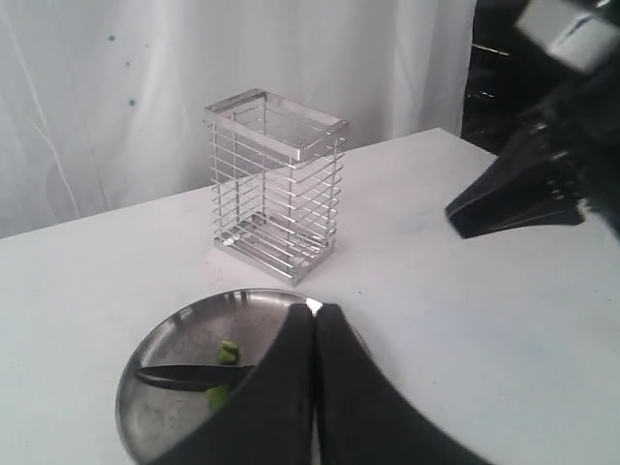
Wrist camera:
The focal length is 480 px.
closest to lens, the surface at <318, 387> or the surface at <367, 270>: The surface at <318, 387>
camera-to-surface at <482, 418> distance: 0.469m
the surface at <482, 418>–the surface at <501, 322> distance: 0.146m
